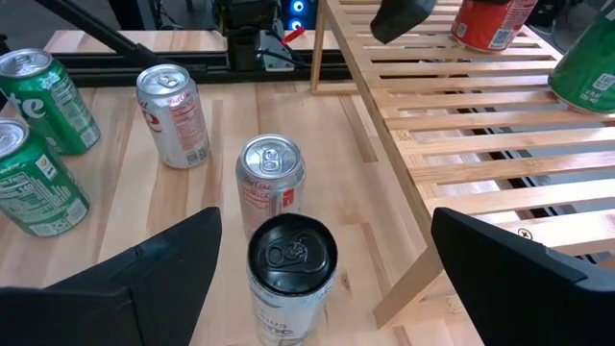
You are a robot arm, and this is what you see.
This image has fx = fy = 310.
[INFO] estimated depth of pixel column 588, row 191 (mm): 223
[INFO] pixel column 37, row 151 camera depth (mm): 279
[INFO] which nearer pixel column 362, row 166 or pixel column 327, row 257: pixel column 327, row 257
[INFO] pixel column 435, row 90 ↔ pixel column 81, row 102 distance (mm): 413
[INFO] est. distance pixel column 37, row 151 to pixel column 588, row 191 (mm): 449
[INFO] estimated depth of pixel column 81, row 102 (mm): 386
